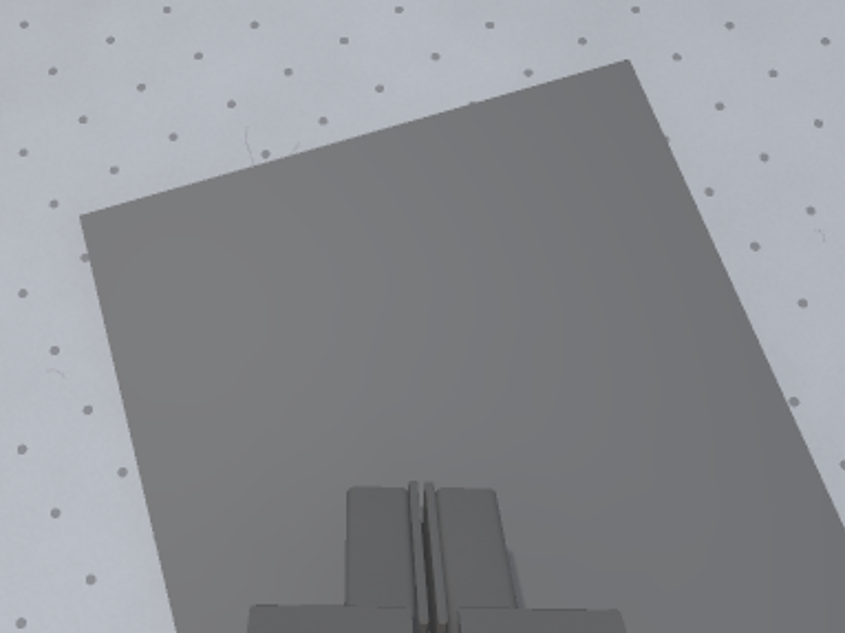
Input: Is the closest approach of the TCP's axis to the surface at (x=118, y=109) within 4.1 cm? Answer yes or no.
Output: no
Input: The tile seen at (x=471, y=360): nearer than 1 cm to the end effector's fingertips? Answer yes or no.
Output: no
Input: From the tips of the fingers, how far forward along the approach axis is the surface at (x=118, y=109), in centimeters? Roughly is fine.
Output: approx. 7 cm
